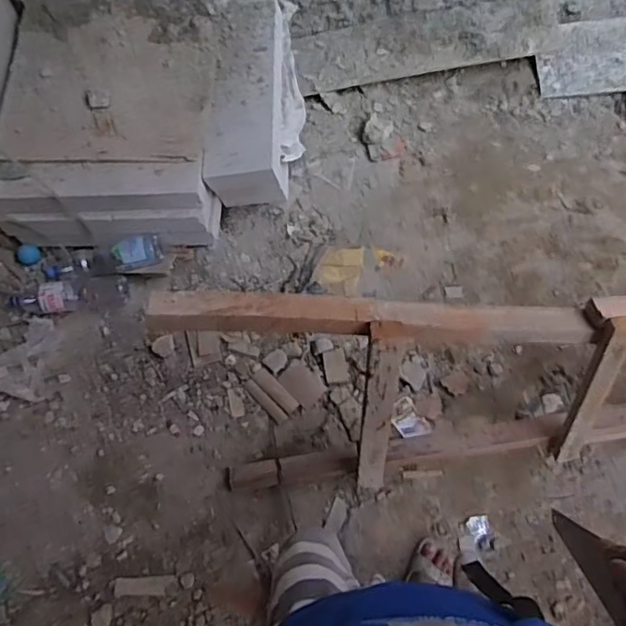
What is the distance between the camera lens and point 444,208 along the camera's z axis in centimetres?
165.9

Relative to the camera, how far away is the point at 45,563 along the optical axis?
142.9 centimetres

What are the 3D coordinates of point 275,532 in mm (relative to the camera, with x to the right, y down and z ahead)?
(-91, 538, 1383)

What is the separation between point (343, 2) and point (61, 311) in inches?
50.98

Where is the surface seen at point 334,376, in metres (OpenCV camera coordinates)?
(0.057, 0.171, 1.530)

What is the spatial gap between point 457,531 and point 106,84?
1.550 metres

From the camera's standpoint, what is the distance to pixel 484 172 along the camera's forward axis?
1.720 metres

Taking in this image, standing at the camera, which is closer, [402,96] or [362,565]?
[362,565]

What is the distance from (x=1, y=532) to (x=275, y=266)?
1014 millimetres

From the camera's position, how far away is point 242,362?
157.1cm

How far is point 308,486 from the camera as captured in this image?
1.411m

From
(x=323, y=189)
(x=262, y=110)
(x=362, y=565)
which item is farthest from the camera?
(x=323, y=189)

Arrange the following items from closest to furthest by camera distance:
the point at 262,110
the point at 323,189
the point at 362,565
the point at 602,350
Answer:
the point at 602,350
the point at 362,565
the point at 262,110
the point at 323,189

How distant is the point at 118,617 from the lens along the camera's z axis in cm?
135.7

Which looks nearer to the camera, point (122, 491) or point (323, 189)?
point (122, 491)

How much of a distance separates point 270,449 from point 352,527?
0.921 feet

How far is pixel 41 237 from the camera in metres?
1.660

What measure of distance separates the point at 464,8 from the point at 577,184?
0.688 meters

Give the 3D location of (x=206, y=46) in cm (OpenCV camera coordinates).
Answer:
(-31.2, -78.1, 165.7)

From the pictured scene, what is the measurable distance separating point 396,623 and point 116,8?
1.843 meters

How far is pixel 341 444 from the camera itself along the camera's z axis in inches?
57.13

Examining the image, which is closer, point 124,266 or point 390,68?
point 124,266

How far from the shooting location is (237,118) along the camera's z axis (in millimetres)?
1573
